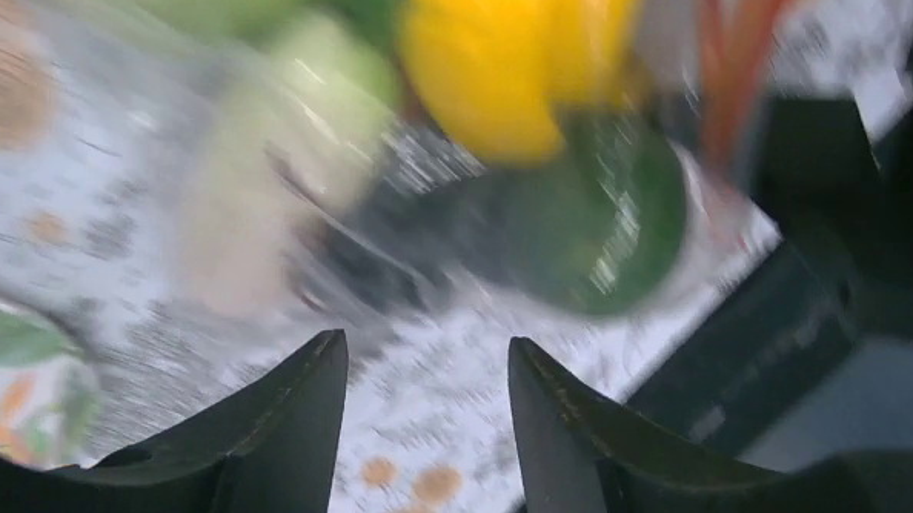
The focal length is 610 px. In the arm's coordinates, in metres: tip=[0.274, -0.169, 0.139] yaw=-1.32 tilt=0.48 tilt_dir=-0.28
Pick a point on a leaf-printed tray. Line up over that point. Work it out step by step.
Leaf-printed tray: pixel (23, 381)
Spot straight below the gripper: (354, 188)
Error right in the image: about -0.148 m
Error up in the image: about -0.074 m
Image right, in the arm's axes = (cos(yaw), sin(yaw)) = (cos(-1.32), sin(-1.32)) = (0.248, -0.969)
Image up, in the arm's axes = (-sin(yaw), cos(yaw)) = (0.969, 0.248)
Move = error right * image right + error up * image up = -0.148 * (0.248, -0.969) + (-0.074) * (0.969, 0.248) = (-0.108, 0.125) m
Goal = tip + move = (0.274, -0.169) + (-0.108, 0.125) = (0.166, -0.044) m
Distance to move = sqrt((-0.108)^2 + 0.125^2) = 0.165 m
Lined up already (within 0.02 m)? 0.165 >= 0.02, so no
